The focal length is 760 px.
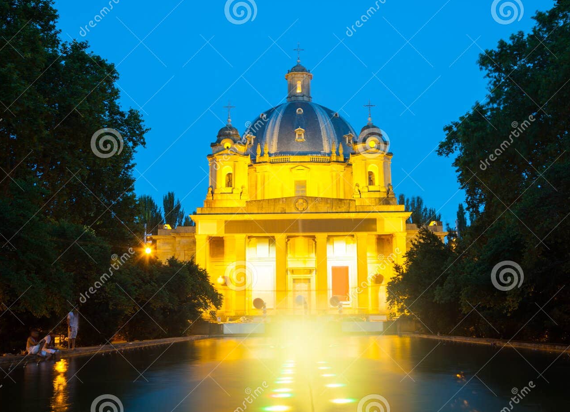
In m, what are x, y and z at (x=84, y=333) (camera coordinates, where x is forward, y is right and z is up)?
(29.66, -7.80, -4.97)

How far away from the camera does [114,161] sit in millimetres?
32188

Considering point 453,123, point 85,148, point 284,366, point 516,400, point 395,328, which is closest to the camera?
point 516,400

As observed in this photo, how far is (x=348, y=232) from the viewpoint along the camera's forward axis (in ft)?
244

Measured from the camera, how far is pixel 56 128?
1116 inches

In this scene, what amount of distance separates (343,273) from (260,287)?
28.4 ft

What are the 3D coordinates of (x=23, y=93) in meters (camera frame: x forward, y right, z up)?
(23.61, -8.03, 3.47)

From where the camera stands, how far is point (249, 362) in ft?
71.4

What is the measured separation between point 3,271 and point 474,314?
2148cm

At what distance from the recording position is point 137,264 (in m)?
37.9

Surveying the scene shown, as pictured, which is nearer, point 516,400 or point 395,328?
point 516,400

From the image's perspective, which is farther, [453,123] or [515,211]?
[453,123]

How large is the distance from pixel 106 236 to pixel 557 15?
846 inches

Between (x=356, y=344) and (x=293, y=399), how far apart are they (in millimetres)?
20870

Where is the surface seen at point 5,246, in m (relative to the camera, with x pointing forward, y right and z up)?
(19.37, -7.06, -1.02)

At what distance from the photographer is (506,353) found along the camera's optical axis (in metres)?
23.3

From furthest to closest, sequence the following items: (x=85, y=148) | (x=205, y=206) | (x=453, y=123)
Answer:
(x=205, y=206) > (x=453, y=123) > (x=85, y=148)

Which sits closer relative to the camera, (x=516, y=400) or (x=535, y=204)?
(x=516, y=400)

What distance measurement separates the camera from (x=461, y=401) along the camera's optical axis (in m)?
11.9

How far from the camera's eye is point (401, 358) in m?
22.5

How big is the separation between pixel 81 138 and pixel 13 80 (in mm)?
6238

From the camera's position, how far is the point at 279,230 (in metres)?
74.5

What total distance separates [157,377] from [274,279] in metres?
60.5
